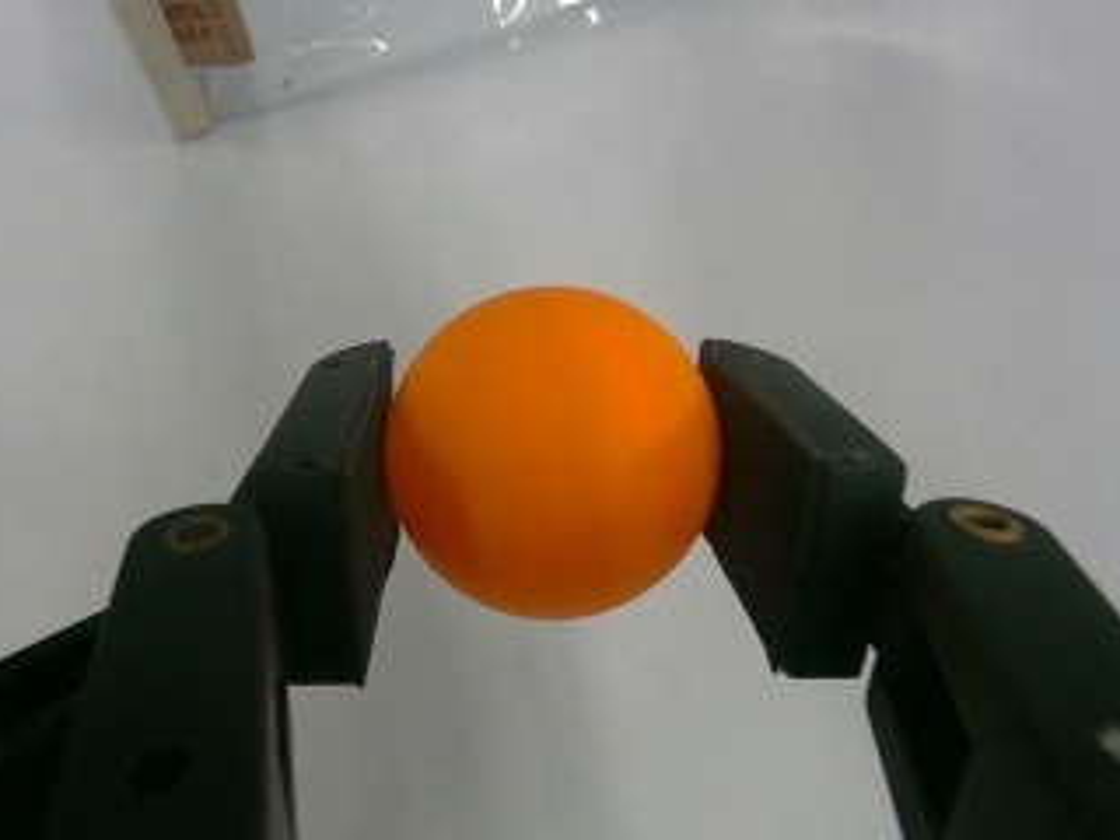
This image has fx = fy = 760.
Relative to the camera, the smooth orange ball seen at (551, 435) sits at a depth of 8.8 cm.
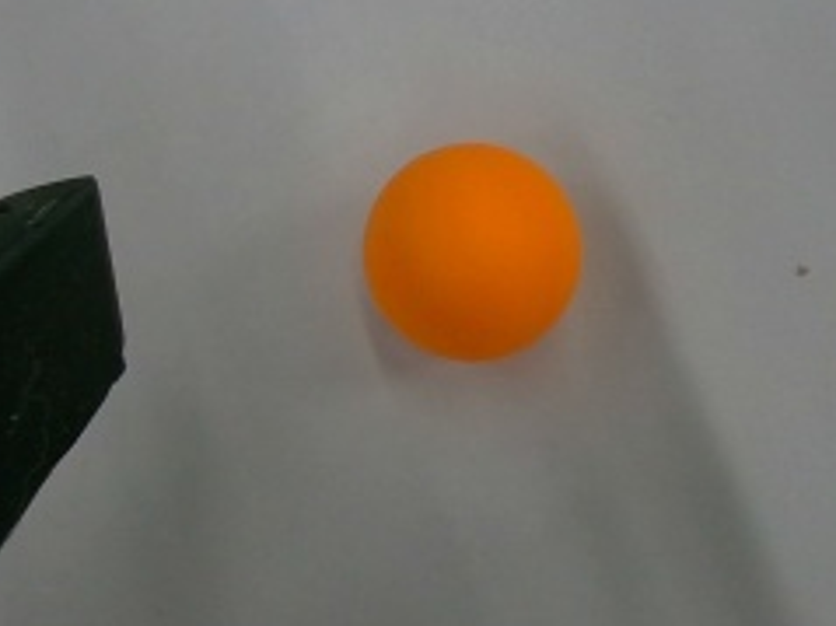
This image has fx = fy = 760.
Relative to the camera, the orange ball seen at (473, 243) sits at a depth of 13.0 cm.
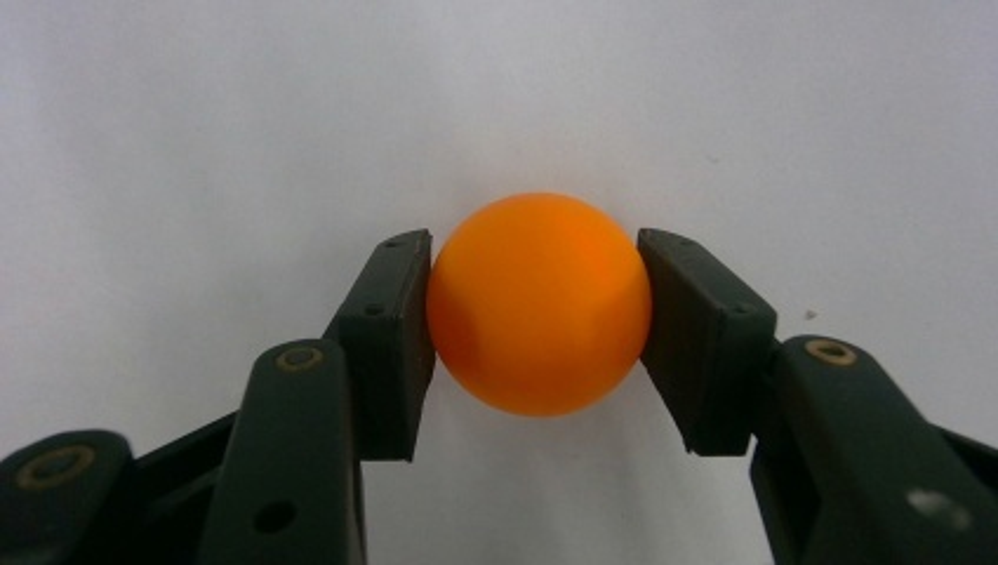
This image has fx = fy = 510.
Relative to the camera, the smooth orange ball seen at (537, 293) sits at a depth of 8.7 cm.
